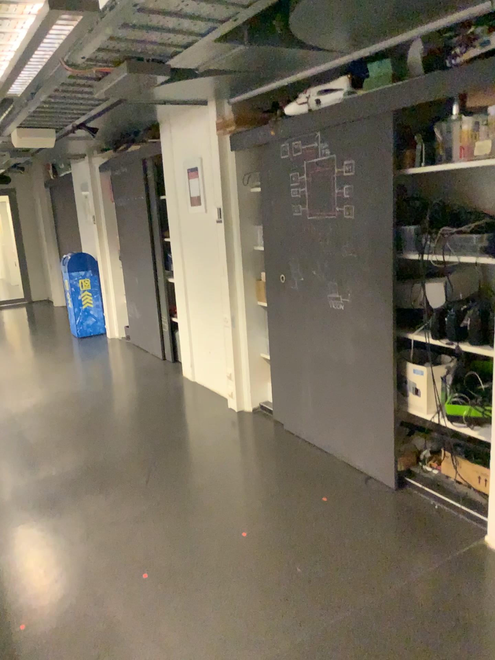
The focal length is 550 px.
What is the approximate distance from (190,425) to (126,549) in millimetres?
1469

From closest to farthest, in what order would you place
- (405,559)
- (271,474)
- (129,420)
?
(405,559), (271,474), (129,420)

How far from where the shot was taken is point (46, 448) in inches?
146

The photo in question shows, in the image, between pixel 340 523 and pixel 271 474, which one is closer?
pixel 340 523

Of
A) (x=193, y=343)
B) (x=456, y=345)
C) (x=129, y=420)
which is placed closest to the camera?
(x=456, y=345)

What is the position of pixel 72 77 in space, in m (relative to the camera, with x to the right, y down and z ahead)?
(-0.74, -1.04, 2.31)

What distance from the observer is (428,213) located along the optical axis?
2.88 meters

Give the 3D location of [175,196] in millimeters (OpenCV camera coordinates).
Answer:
(-605, -1080, 4660)

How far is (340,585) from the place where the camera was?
7.17 ft

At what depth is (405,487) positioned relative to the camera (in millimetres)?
2895

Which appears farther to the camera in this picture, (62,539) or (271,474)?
(271,474)

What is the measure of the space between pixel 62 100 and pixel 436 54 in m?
1.85

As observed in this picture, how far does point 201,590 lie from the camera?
221cm

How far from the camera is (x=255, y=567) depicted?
233 cm

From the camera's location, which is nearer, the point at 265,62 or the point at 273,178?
the point at 265,62

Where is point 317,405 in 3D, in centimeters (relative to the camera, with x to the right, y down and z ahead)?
(44, 51, 337)

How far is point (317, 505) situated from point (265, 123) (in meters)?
2.35

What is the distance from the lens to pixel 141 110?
13.0ft

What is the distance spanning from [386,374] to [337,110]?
4.47ft

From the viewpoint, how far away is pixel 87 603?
2186mm

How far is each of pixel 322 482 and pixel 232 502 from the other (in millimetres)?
520

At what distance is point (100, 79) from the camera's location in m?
2.36

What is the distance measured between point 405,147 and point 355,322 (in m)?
0.92
